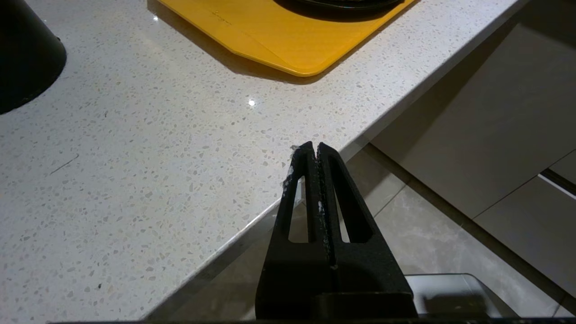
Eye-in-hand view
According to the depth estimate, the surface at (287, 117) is 26.9 cm from the camera.
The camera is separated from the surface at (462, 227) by 105.0 cm.
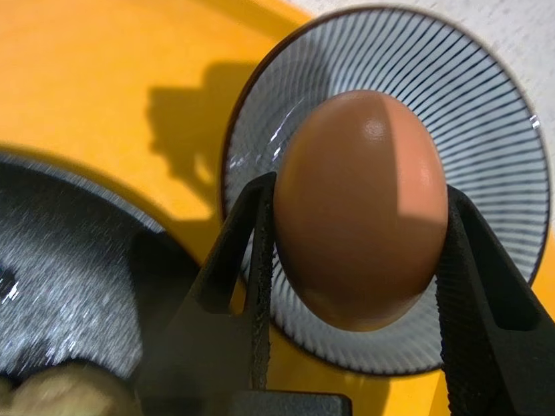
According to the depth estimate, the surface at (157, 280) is 15.2 cm from the camera.
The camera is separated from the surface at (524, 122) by 13.8 cm.
